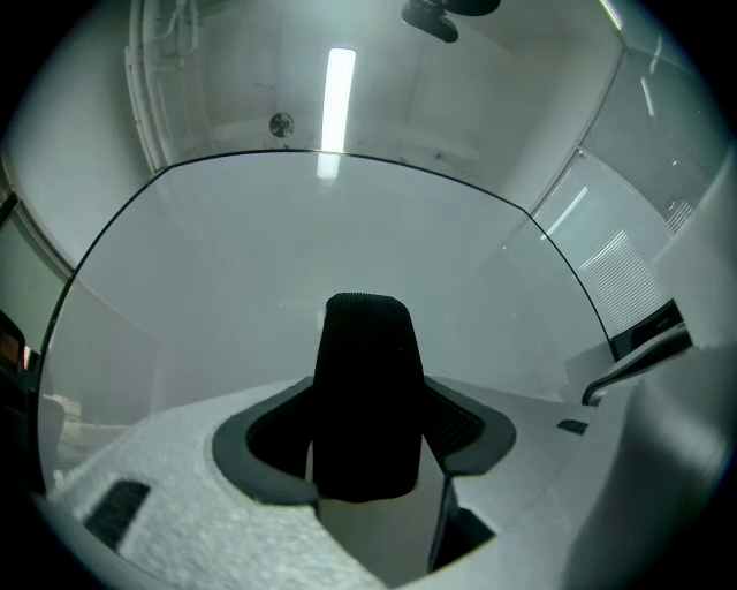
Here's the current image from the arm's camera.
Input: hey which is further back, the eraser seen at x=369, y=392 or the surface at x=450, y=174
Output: the surface at x=450, y=174
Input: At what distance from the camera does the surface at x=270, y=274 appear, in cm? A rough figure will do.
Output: 13 cm
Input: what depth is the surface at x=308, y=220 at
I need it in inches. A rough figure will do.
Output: 7 in
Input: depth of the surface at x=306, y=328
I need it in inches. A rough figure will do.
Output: 5 in
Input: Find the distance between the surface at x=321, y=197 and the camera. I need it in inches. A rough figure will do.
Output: 8 in
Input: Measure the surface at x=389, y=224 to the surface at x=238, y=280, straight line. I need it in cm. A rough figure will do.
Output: 18 cm
